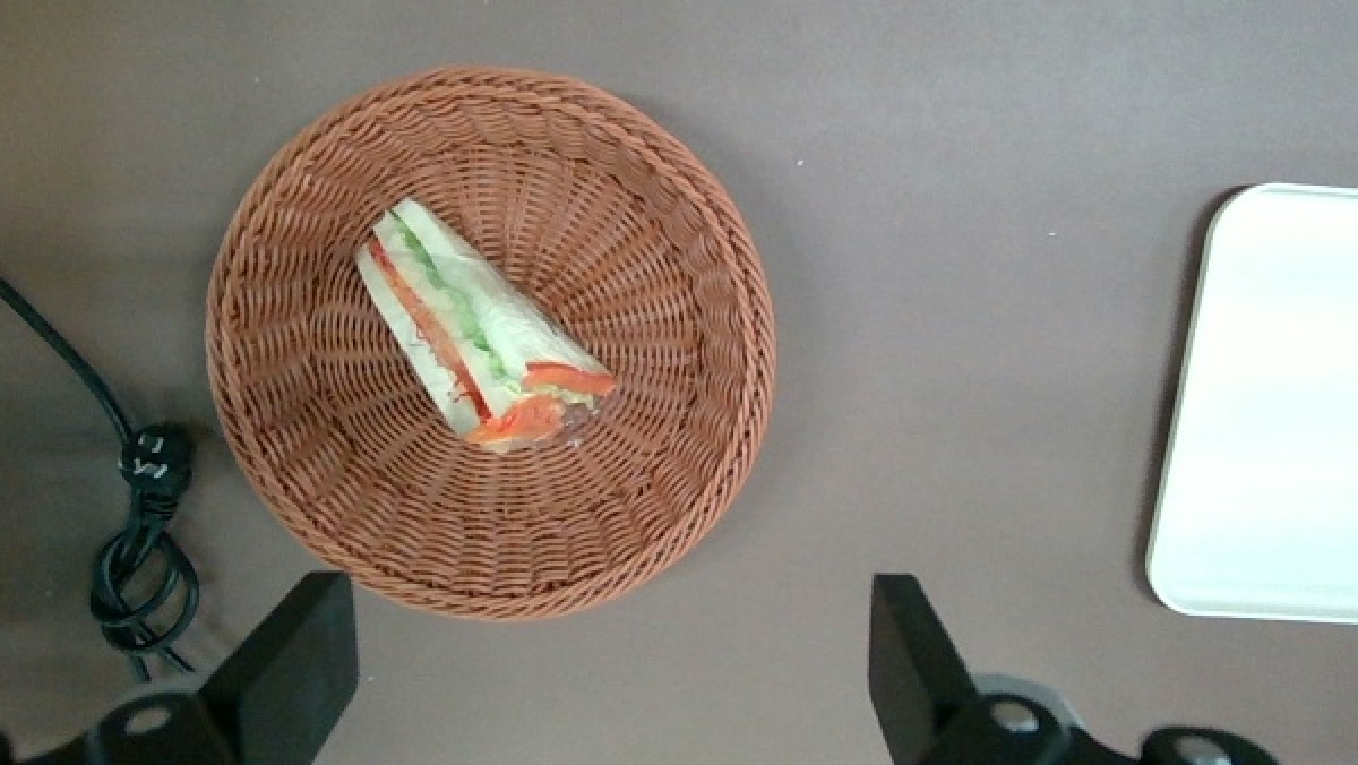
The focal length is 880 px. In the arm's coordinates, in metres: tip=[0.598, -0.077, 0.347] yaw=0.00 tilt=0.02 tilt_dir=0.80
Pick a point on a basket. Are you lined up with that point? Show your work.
Basket: at (295, 496)
Where the gripper would land: (652, 309)
Offset right in the picture ≈ -0.191 m
Offset up in the picture ≈ -0.094 m
Picture right, in the arm's axes = (cos(yaw), sin(yaw)) = (cos(0.00), sin(0.00)) = (1.000, 0.000)
Picture up, in the arm's axes = (-sin(yaw), cos(yaw)) = (0.000, 1.000)
Move = offset right × picture right + offset up × picture up = -0.191 × (1.000, 0.000) + (-0.094) × (0.000, 1.000) = (-0.191, -0.094) m
Goal = tip + move = (0.598, -0.077) + (-0.191, -0.094) = (0.407, -0.171) m
Length of the move = √((-0.191)² + (-0.094)²) = 0.213 m
Lined up (within 0.02 m)? 0.213 ≥ 0.02, so no
